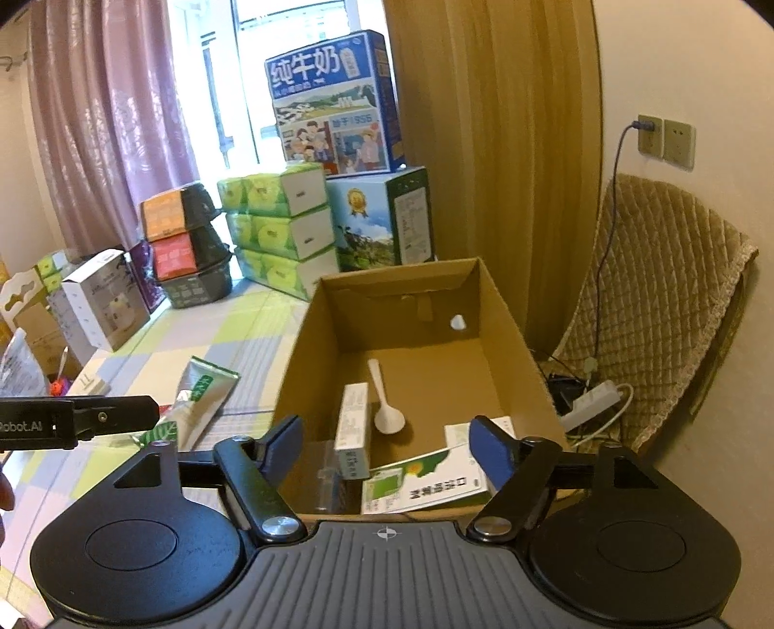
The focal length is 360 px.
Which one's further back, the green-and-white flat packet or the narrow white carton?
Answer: narrow white carton
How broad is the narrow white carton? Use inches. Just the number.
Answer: 1.3
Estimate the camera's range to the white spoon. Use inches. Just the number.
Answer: 16.9
